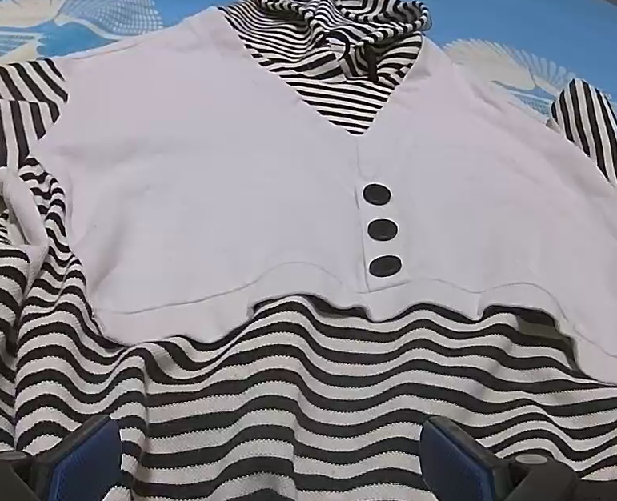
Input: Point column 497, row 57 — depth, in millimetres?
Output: around 746 millimetres
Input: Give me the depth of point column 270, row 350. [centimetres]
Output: around 29.1 centimetres
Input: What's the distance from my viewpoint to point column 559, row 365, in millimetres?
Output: around 336 millimetres
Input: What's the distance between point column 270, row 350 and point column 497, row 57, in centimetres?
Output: around 61.7 centimetres
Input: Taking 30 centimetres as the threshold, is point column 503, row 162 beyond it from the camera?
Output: yes
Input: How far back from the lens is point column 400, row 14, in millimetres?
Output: around 696 millimetres
